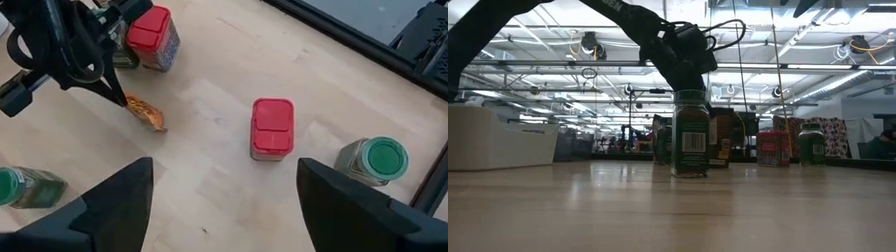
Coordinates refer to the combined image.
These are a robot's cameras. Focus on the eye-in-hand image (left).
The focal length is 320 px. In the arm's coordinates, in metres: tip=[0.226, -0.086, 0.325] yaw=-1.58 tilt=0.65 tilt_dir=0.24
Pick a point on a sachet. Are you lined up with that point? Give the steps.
Sachet: at (142, 112)
Where the gripper would land if lowered straight down: (247, 191)
Error right in the image ≈ -0.134 m
Error up in the image ≈ 0.102 m
Image right, in the arm's axes = (cos(yaw), sin(yaw)) = (cos(-1.58), sin(-1.58)) = (-0.009, -1.000)
Image up, in the arm's axes = (-sin(yaw), cos(yaw)) = (1.000, -0.009)
Move = error right × image right + error up × image up = -0.134 × (-0.009, -1.000) + 0.102 × (1.000, -0.009) = (0.103, 0.133) m
Goal = tip + move = (0.226, -0.086) + (0.103, 0.133) = (0.329, 0.047) m
Length of the move = √(0.103² + 0.133²) = 0.168 m
Lined up (within 0.02 m)? 0.168 ≥ 0.02, so no
